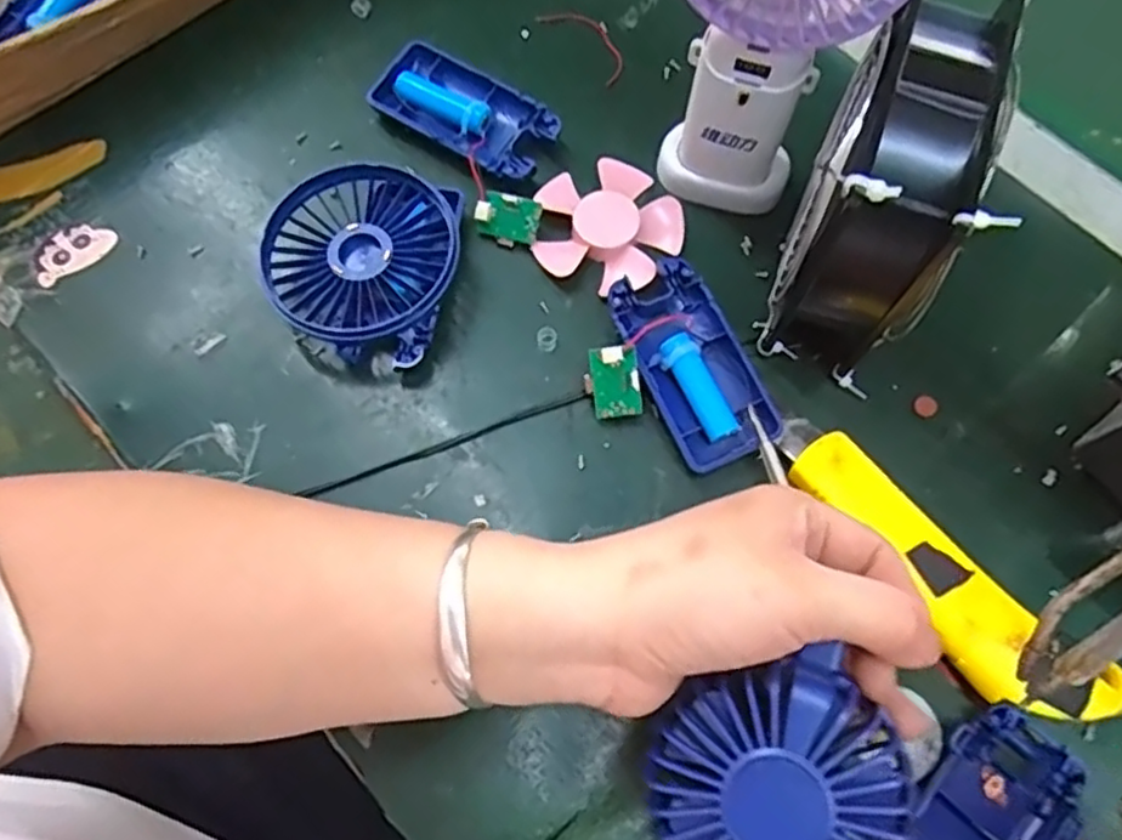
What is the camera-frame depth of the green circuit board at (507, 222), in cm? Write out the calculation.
Opposite edges: (473, 211), (539, 226)
Actual size parallel to the image plane ≈ 3.2 cm
Apparent size = sqrt((539 - 473)^2 + (226 - 211)^2) = 68 px
Focal length ≈ 790 px
Depth = focal length * actual size / apparent size = 790 * 3.2 / 68 = 37.2 cm
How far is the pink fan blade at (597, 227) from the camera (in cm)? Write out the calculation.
Opposite edges: (530, 246), (682, 246)
Actual size parallel to the image plane ≈ 7.3 cm
Apparent size = 682 - 530 = 152 px
Depth = focal length * actual size / apparent size = 790 * 7.3 / 152 = 37.9 cm
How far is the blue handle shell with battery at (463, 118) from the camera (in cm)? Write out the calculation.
Opposite edges: (378, 79), (536, 168)
Actual size parallel to the image plane ≈ 9.2 cm
Apparent size = sqrt((536 - 378)^2 + (168 - 79)^2) = 181 px
Depth = focal length * actual size / apparent size = 790 * 9.2 / 181 = 40.2 cm
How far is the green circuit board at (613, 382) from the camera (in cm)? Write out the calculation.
Opposite edges: (614, 345), (614, 419)
Actual size parallel to the image plane ≈ 3.2 cm
Apparent size = 419 - 345 = 74 px
Depth = focal length * actual size / apparent size = 790 * 3.2 / 74 = 34.2 cm
